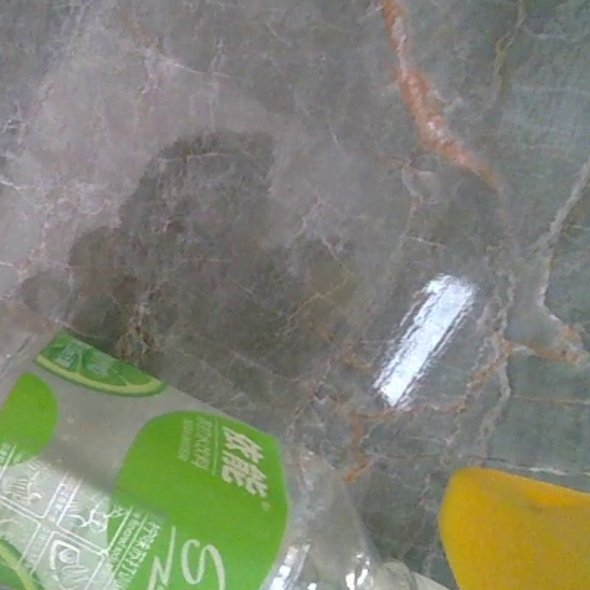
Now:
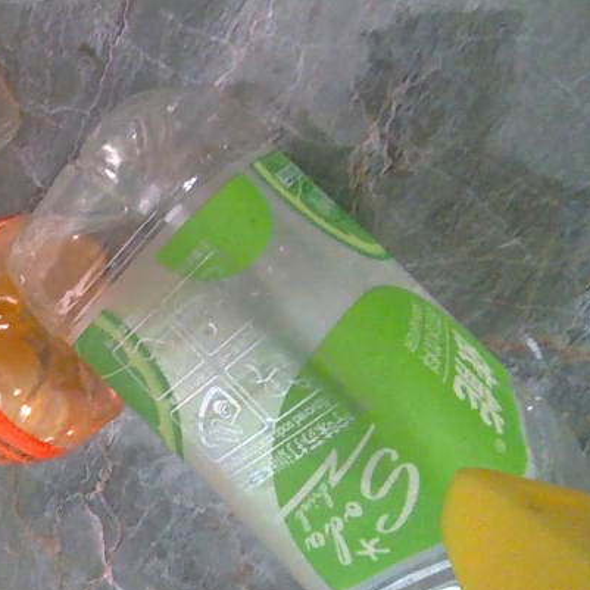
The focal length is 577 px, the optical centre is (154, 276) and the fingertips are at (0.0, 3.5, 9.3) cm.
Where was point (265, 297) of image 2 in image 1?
[68, 459]
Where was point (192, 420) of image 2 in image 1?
[47, 574]
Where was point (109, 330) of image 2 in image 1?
out of view
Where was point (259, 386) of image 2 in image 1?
[86, 528]
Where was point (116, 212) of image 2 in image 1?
out of view
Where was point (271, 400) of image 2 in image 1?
[98, 536]
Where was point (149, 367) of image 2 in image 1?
[0, 544]
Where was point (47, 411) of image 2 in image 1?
out of view
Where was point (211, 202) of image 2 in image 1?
[7, 402]
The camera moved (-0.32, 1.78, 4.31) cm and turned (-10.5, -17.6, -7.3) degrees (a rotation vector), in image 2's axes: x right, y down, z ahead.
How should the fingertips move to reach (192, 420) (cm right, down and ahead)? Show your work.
Match in image 1: (47, 574)
Lens distortion: too large to triangulate
Depth by eye ≈ 10.7 cm
Right of the camera = (x − centre x) × depth ÷ focal length = (192 − 154) × 10.7 ÷ 577 = 0.7 cm
Down from the camera = (y − centre y) × depth ÷ focal length = (420 − 276) × 10.7 ÷ 577 = 2.7 cm
From the fingertips = (right, down, depth) − fingertips = (0.7, 2.7, 10.7) − (0.0, 3.5, 9.3) = (0.7, -0.8, 1.4) cm
Between the fingers? no
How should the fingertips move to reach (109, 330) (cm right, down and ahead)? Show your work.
Match in image 1: out of view, so can't triangulate
Depth by eye ≈ 11.0 cm
Right of the camera = (x − centre x) × depth ÷ focal length = (109 − 154) × 11.0 ÷ 577 = -0.9 cm
Down from the camera = (y − centre y) × depth ÷ focal length = (330 − 276) × 11.0 ÷ 577 = 1.0 cm
From the fingertips = (right, down, depth) − fingertips = (-0.9, 1.0, 11.0) − (0.0, 3.5, 9.3) = (-0.9, -2.5, 1.7) cm
Between the fingers? no
